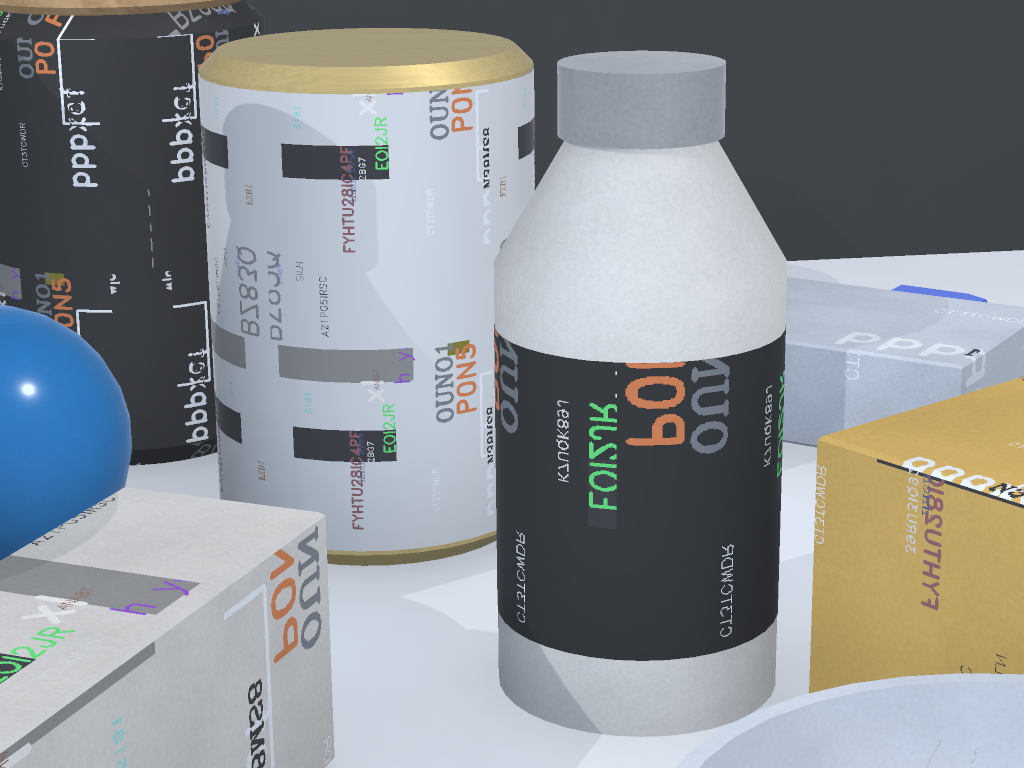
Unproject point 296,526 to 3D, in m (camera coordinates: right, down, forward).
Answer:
(-0.036, 0.024, 0.354)

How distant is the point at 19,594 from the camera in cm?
32.6

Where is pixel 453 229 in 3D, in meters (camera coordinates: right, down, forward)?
(-0.012, -0.033, 0.445)

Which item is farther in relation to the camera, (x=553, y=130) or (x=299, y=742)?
(x=553, y=130)

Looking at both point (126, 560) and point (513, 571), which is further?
point (513, 571)

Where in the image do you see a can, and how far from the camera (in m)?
(363, 276), 0.442 m

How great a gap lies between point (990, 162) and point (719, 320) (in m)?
0.70

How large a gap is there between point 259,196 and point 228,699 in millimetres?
142

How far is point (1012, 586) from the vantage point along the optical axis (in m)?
0.34

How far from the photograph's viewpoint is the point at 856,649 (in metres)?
0.37

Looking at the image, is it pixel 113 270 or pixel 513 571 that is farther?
pixel 113 270

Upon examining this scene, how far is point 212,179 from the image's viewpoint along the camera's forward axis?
45.7 cm

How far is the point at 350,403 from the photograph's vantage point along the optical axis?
45.0 centimetres

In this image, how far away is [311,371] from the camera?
45.0 cm

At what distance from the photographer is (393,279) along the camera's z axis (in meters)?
0.44

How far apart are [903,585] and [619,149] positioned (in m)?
0.09

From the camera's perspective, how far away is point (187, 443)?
52.9cm

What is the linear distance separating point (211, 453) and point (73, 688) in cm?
25.0
